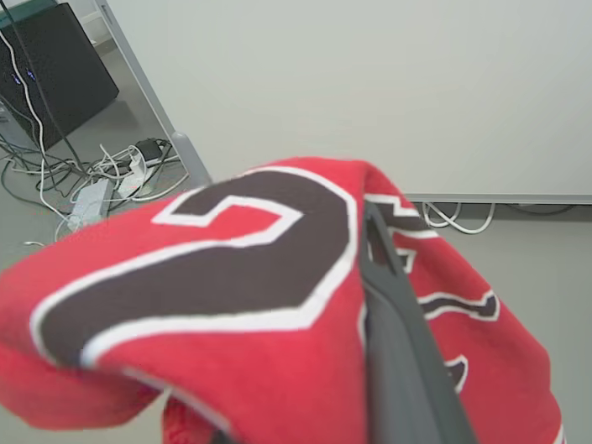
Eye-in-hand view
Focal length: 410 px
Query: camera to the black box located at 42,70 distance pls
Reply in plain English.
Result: From where the picture was taken, the black box located at 42,70 is about 1711 mm away.
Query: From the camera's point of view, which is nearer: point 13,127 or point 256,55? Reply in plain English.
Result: From the camera's viewpoint, the closer of point 13,127 and point 256,55 is point 256,55.
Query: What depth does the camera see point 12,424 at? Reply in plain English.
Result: The distance from the camera to point 12,424 is 776 mm.
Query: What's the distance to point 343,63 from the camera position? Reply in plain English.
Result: From where the picture was taken, point 343,63 is about 621 mm away.
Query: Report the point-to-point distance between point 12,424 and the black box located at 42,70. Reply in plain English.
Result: A string stretched from point 12,424 to the black box located at 42,70 would measure 1439 mm.
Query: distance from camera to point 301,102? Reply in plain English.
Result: The range from the camera to point 301,102 is 706 mm.
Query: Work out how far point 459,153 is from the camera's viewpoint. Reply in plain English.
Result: Point 459,153 is at a depth of 652 mm.
